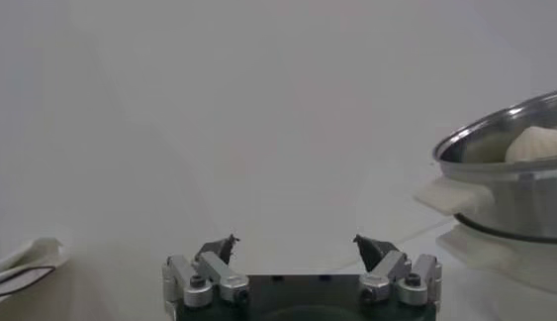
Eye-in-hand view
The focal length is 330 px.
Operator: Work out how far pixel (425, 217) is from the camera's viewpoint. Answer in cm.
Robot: Estimated at 68.0cm.
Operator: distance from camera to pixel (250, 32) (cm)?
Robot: The camera is 60.8cm from pixel (250, 32).
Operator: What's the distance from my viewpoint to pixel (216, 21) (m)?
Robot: 0.601m from the camera.
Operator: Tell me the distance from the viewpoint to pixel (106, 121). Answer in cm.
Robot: Roughly 61.4cm from the viewpoint.
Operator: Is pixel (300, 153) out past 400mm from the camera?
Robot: Yes.
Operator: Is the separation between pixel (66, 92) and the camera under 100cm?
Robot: Yes.
